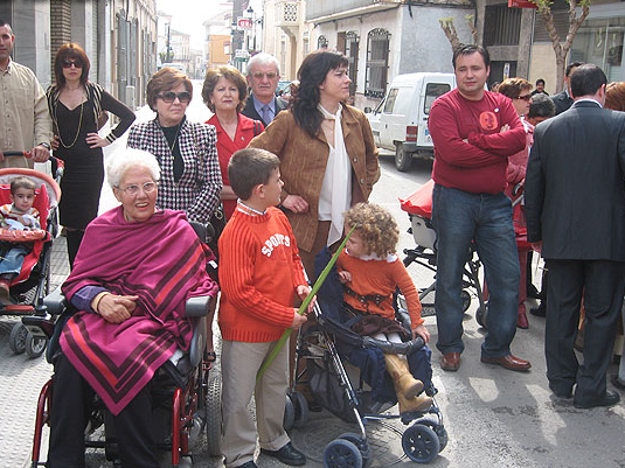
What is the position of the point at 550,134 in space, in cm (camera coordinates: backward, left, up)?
(-481, -147, 61)

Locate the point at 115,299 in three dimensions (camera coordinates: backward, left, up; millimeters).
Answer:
(-3469, 886, -294)

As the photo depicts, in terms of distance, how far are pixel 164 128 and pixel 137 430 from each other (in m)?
2.18

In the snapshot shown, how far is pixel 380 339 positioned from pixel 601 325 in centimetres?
162

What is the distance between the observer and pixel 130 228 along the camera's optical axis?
3742mm

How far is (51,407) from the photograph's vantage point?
3292 mm

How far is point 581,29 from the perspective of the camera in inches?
838

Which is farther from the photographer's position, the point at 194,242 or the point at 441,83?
the point at 441,83

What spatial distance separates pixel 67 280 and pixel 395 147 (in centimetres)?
1493

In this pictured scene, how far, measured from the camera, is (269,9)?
6605 cm

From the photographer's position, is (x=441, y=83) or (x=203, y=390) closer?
(x=203, y=390)

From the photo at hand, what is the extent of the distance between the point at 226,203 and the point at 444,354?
1867mm

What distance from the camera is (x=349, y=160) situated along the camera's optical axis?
476cm

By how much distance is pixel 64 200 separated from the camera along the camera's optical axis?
21.9 feet

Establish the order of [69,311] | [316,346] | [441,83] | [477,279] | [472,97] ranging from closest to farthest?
[69,311] → [316,346] → [472,97] → [477,279] → [441,83]

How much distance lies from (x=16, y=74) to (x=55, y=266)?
1929 millimetres

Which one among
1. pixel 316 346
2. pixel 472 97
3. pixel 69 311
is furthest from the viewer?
pixel 472 97

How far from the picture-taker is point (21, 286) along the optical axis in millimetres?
5558

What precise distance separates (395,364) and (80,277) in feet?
5.34

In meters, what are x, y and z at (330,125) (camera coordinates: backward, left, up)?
(-4.71, -0.11, 0.66)

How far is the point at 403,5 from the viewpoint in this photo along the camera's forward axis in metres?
29.9

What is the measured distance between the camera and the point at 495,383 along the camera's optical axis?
5.25 metres
